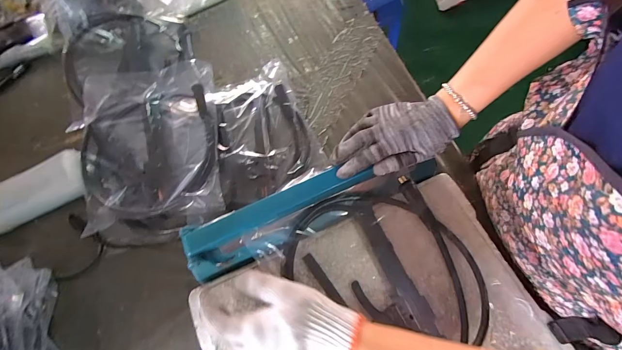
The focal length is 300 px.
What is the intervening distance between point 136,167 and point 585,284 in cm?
57.3

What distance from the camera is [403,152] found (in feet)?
1.226

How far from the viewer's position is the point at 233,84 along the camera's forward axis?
61.0cm

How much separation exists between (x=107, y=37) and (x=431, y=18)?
158.8 centimetres

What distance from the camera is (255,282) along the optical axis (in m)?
0.321

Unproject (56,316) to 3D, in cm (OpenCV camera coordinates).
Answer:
(-38.5, 21.5, 45.5)

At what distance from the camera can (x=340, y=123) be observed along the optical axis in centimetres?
56.3

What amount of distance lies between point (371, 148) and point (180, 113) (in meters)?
0.366

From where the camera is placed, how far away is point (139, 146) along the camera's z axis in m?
0.526

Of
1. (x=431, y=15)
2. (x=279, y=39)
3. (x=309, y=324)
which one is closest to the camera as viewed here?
(x=309, y=324)

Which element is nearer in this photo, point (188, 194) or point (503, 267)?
point (503, 267)

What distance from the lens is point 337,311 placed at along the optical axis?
0.288 meters

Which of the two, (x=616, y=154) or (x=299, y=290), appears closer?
(x=616, y=154)

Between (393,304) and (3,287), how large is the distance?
51.3 centimetres

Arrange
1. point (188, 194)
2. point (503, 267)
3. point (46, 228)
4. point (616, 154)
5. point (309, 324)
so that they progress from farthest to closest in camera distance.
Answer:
point (46, 228)
point (188, 194)
point (503, 267)
point (309, 324)
point (616, 154)

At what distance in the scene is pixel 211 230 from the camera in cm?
38.2

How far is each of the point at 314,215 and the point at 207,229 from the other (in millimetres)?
142

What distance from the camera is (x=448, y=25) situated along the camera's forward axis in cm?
161.2

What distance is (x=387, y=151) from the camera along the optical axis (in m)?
0.375

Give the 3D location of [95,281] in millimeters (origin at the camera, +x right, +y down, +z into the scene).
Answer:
(-341, 168, 474)

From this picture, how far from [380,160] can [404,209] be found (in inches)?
3.69

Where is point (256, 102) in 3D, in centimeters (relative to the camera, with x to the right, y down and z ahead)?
(-10.2, -13.7, 56.9)

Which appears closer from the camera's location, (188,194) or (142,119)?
(188,194)
